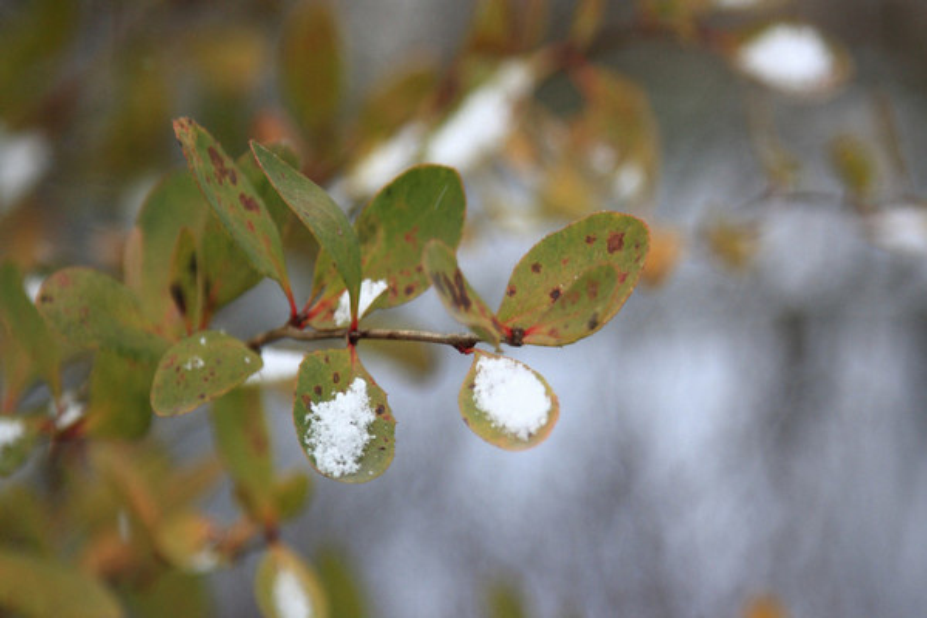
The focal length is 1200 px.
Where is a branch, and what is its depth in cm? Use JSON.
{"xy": [356, 337], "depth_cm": 19.8}
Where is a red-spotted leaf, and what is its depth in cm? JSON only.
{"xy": [234, 201], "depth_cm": 19.3}
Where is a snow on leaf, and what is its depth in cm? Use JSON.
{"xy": [507, 402], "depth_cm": 18.6}
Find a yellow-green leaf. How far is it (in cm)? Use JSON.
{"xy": [573, 280], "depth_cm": 19.4}
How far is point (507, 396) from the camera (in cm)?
18.7
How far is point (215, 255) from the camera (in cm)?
21.6
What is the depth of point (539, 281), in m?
0.20
